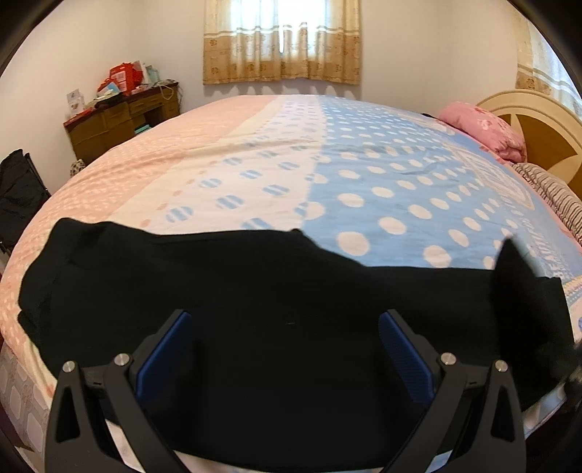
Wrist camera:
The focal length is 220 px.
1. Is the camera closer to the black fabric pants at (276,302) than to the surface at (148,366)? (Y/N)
N
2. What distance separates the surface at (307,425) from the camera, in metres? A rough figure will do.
About 0.09 m
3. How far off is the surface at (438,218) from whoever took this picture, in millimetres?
About 224 mm
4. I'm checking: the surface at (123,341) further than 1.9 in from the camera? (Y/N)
Y
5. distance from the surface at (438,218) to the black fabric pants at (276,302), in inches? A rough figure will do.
About 9 in
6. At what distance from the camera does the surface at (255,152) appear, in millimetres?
About 343 mm
